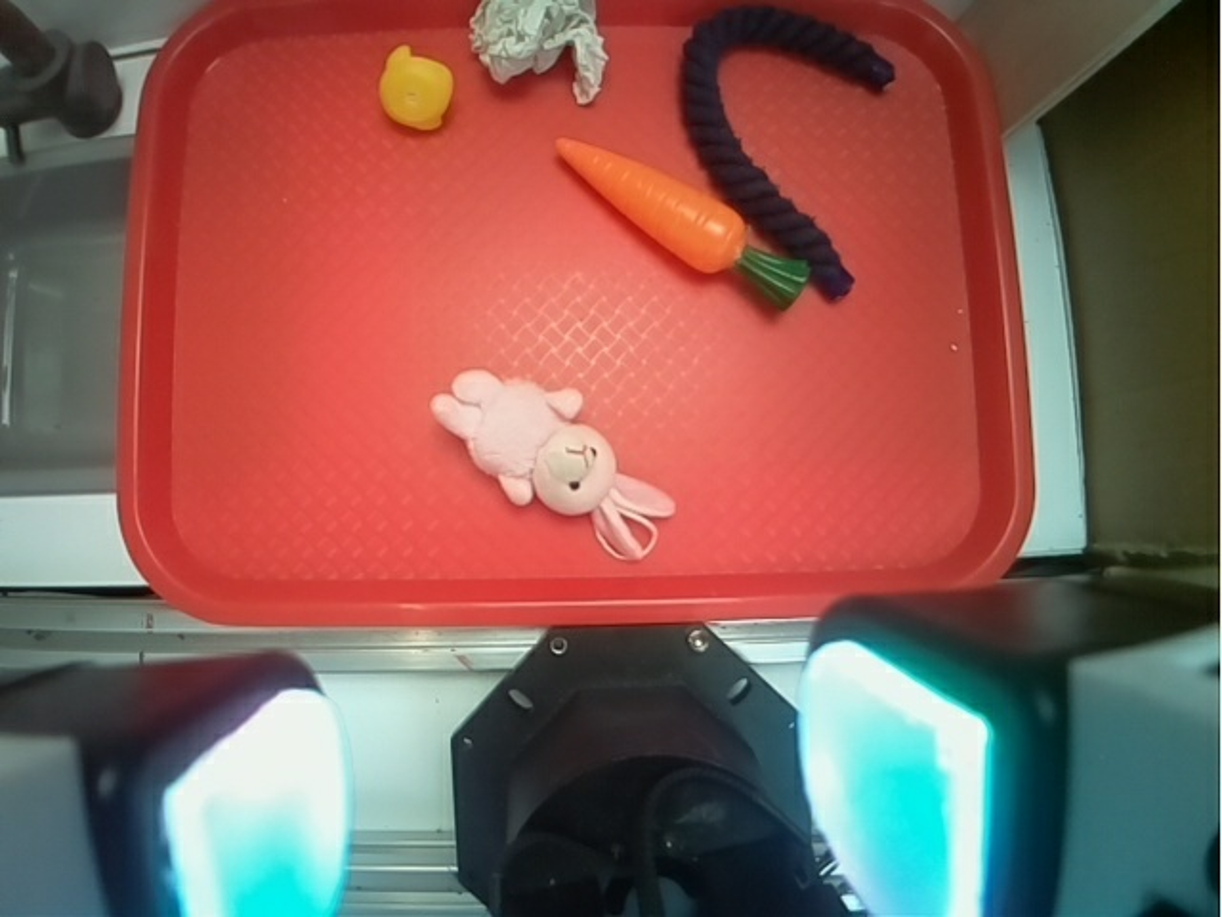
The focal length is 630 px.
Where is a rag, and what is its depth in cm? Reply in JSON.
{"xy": [537, 39], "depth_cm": 26.1}
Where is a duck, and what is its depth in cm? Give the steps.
Location: (417, 90)
Edge pixels: (380, 76), (449, 103)
Size in pixels = sqrt((449 - 380)^2 + (103 - 76)^2) = 74 px
Actual size: about 3.3 cm
Distance from the camera = focal length * actual size / size in pixels = 630 * 3.3 / 74 = 28.1 cm
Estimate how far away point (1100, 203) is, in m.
0.278
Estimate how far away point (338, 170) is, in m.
0.289
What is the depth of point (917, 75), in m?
0.301
